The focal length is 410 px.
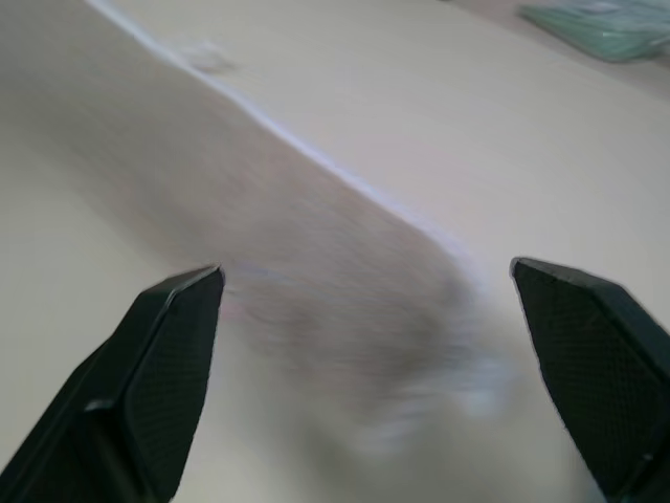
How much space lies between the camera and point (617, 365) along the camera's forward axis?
65mm

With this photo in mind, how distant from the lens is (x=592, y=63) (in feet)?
1.223

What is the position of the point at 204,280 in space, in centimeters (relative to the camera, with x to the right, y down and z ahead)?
(-2.7, 0.6, 8.9)

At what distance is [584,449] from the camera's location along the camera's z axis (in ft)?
0.240

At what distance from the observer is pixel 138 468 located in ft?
0.198

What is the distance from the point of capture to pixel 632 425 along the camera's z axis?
0.063 m

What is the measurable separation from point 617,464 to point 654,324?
0.023 m

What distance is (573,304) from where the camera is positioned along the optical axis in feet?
0.252

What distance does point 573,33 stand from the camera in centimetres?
40.3

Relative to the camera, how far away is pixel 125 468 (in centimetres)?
5.9

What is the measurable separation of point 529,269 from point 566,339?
20 millimetres

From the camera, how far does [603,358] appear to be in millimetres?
68

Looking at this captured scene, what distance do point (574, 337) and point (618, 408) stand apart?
1.4cm

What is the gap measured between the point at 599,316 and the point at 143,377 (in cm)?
7.5

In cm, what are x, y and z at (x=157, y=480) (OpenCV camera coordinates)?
(-2.7, 3.6, 6.4)

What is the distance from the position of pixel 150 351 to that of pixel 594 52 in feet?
1.557

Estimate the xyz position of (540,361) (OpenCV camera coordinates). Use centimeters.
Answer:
(4.6, 2.4, 8.8)

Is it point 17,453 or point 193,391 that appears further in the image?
point 193,391
